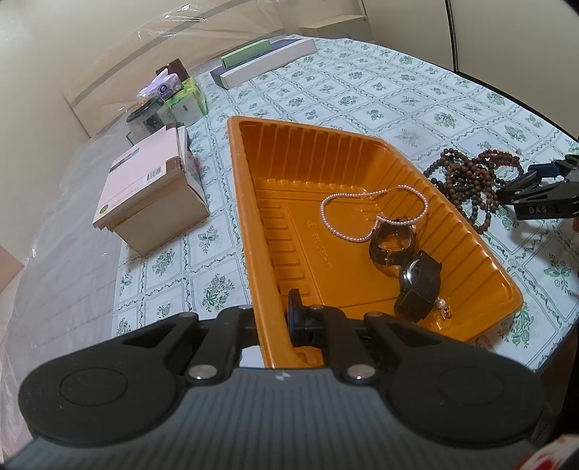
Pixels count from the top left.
In camera coordinates, the dark-strapped watch near (x=393, y=240) has a depth of 9.8 in.
Measured in 3D, the distance from the cardboard box near (x=152, y=192) to point (x=150, y=289) is 5.7 in.
The dark-strapped watch near (x=393, y=240) lies at a distance from the orange tray near (x=253, y=224) of about 6.3 in.
The camera sees the cardboard box near (x=152, y=192) at a depth of 14.0 in.
Seen from the camera, point (x=334, y=148) lies at a depth of 12.1 in.
In this image, the depth of the small pearl earring near (x=443, y=307) is roughly 8.1 in.
The orange tray near (x=253, y=224) lies at roughly 5.9 in from the camera.
